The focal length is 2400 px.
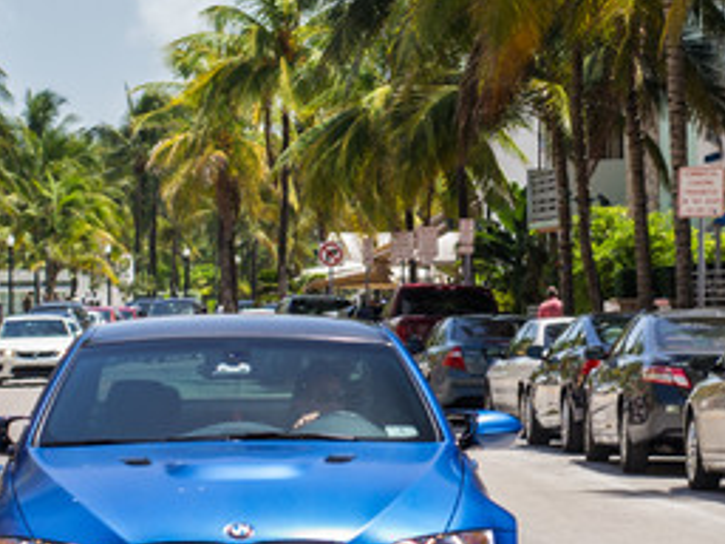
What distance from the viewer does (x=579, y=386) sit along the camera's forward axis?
26704 millimetres

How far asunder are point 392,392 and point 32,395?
39.1 metres

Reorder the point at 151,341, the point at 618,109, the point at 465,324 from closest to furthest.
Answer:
the point at 151,341, the point at 465,324, the point at 618,109

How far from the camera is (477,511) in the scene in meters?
8.16

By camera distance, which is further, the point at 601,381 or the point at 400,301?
the point at 400,301

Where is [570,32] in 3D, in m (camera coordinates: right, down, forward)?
(3.30, -3.80, 37.98)

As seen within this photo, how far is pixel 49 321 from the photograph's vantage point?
53086 millimetres

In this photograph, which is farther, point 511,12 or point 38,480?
point 511,12

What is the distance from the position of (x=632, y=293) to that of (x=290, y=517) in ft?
149

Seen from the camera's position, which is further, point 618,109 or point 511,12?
point 618,109

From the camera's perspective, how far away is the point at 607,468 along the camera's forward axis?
24859 mm

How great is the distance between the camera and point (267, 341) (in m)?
9.55

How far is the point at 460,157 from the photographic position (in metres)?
47.8

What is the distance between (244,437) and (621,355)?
1557 cm

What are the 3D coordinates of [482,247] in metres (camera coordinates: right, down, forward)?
(2.90, -0.58, 57.85)

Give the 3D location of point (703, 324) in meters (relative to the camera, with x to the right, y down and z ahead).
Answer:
(3.33, 0.51, 23.28)

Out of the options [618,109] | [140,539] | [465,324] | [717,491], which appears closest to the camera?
[140,539]

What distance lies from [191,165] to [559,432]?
4987 cm

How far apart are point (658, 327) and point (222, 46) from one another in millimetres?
54426

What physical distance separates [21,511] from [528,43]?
87.5 feet

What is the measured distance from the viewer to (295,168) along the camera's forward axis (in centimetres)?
7332

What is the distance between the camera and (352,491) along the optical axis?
8041mm

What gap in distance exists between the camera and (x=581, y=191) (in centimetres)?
4131
